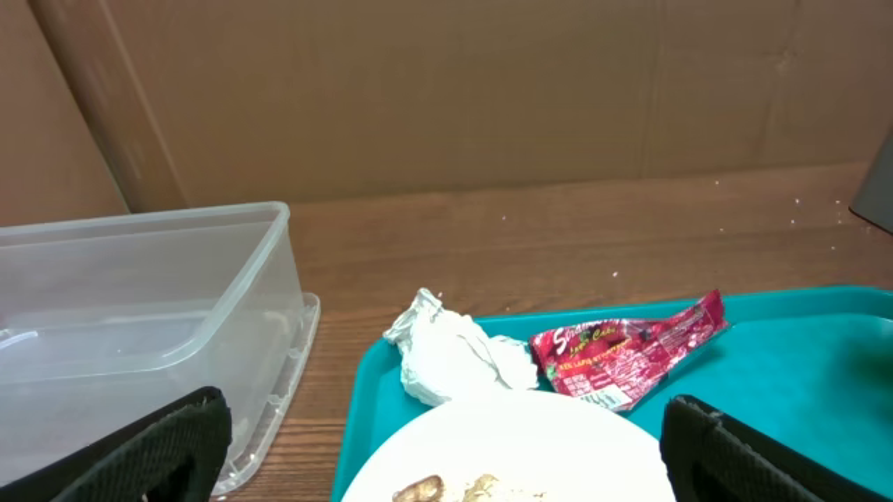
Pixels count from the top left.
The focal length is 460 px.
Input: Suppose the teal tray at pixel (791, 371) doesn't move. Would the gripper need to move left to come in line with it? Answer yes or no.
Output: no
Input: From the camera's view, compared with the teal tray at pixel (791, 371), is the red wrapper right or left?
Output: left
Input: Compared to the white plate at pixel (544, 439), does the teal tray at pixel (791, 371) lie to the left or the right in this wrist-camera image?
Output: right
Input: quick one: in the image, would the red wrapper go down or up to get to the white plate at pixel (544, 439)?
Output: down
